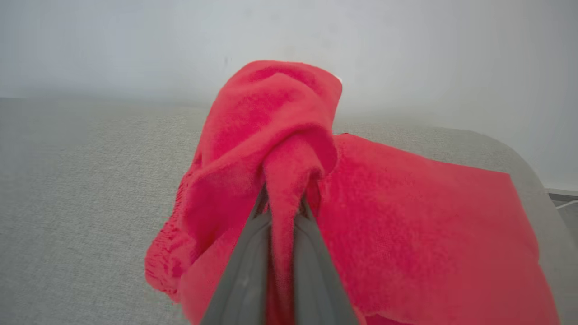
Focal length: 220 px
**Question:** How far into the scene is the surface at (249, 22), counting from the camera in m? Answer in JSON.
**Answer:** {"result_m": 0.331}

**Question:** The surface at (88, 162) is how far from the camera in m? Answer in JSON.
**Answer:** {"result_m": 0.200}

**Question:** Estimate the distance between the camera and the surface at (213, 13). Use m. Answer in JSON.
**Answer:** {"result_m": 0.324}

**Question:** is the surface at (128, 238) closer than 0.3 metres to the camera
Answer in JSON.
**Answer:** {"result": true}

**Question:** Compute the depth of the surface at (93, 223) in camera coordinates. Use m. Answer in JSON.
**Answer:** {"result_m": 0.172}

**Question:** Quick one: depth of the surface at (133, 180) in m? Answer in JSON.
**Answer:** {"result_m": 0.196}

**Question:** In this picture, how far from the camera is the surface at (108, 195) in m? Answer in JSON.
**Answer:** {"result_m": 0.185}

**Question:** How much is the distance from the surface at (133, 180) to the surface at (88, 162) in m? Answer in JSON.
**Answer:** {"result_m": 0.050}

